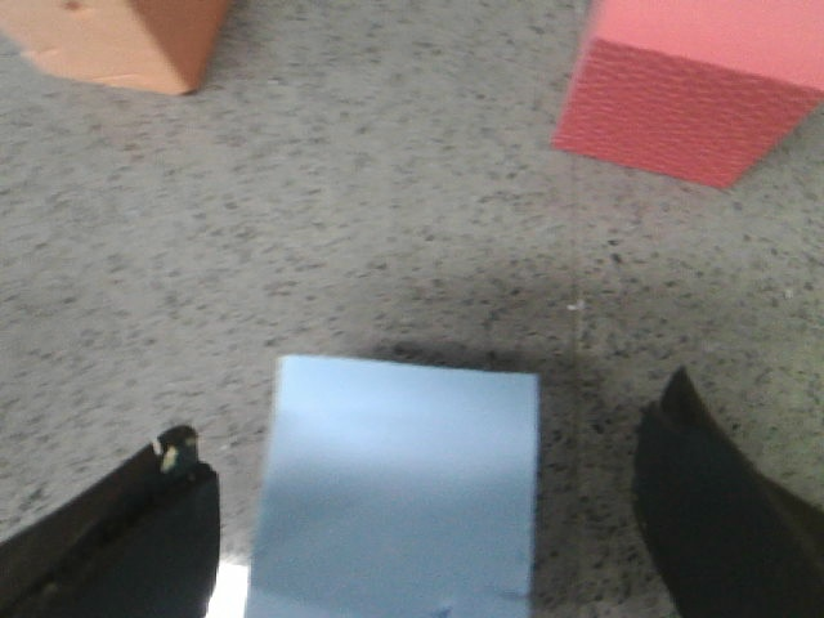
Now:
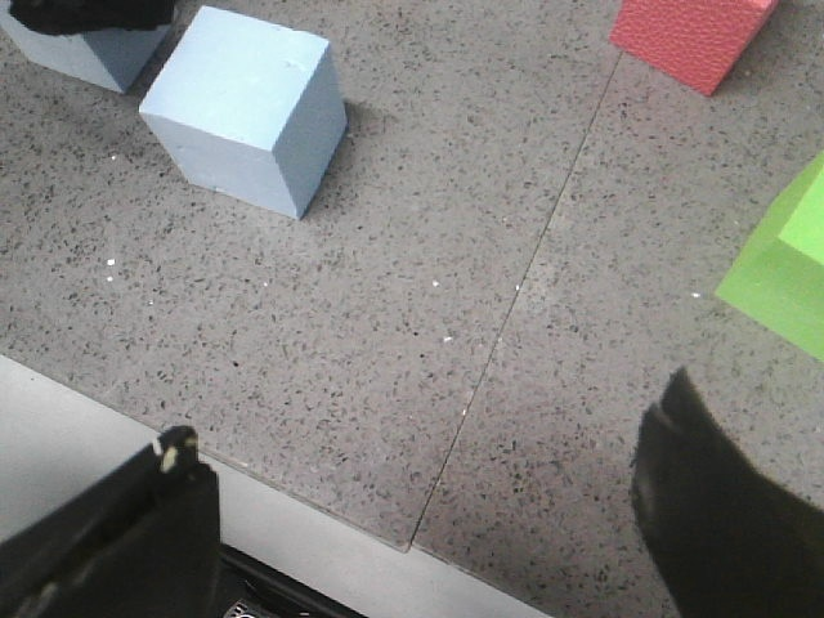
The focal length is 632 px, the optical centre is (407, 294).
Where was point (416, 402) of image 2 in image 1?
out of view
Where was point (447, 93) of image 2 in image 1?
[352, 315]
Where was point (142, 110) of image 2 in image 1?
out of view
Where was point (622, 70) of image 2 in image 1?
[588, 186]
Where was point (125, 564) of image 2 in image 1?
on the gripper
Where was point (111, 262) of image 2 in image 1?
out of view
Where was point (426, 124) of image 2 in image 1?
hidden
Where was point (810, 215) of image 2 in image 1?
out of view
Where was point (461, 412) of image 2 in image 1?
out of view
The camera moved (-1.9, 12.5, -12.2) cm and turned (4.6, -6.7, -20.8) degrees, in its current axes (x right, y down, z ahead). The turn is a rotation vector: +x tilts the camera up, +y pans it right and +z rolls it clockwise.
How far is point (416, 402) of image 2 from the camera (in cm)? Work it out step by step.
Match in image 1: out of view, so can't triangulate
Depth ≈ 27.4 cm
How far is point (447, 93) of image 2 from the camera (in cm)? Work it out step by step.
Match in image 1: (352, 315)
Lens distortion: small
Corrected for the turn = (352, 315) rotated by (-4.6, 6.7, 20.8) degrees = (411, 357)
Parallax in y = 357 - 93 = 264 px
Pixels from centre = 357 - 294 = 63 px
Depth = (focal length * move down - pixels from centre * move ahead) / parallax = (632 * 12.5 - 63 * (-12.2)) / 264 = (7900 - (-768.6)) / 264 = 8668.6 / 264 = 32.8 cm
